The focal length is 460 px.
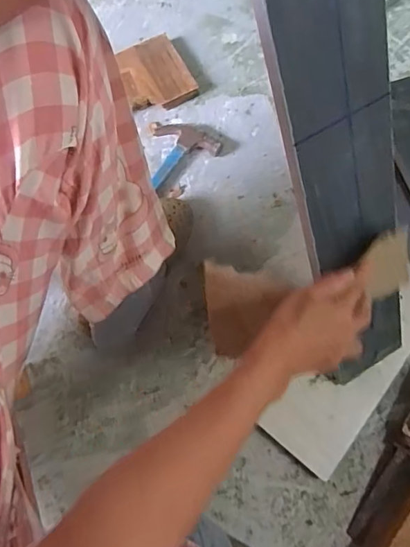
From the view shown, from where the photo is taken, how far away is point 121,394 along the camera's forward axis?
640 mm

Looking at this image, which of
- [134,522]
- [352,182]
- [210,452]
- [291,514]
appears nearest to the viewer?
[134,522]

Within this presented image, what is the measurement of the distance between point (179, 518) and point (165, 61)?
674mm

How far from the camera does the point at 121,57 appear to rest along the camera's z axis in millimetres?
748

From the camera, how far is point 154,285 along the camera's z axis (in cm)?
66.8

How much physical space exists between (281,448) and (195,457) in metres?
0.306

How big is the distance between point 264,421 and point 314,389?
0.074 metres

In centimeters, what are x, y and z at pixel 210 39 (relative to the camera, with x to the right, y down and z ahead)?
(1.1, -41.7, 78.4)

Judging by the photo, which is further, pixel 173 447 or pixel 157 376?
pixel 157 376

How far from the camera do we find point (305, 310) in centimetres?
41.0

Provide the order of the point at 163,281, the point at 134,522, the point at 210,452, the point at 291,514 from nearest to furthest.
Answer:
the point at 134,522 → the point at 210,452 → the point at 291,514 → the point at 163,281

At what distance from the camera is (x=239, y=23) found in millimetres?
784

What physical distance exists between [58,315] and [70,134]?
1.243 ft

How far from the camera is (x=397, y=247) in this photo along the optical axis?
48.8 centimetres

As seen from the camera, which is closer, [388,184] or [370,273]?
[388,184]

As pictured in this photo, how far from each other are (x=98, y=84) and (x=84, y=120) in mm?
31

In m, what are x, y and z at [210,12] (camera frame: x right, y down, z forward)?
(0.009, -0.472, 0.791)

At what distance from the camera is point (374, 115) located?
0.363 metres

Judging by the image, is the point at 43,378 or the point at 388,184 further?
the point at 43,378

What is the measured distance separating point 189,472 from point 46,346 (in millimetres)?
393

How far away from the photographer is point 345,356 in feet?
1.455

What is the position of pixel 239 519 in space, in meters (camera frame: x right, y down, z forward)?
(0.042, 0.294, 0.597)

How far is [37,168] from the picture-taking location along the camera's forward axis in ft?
1.109
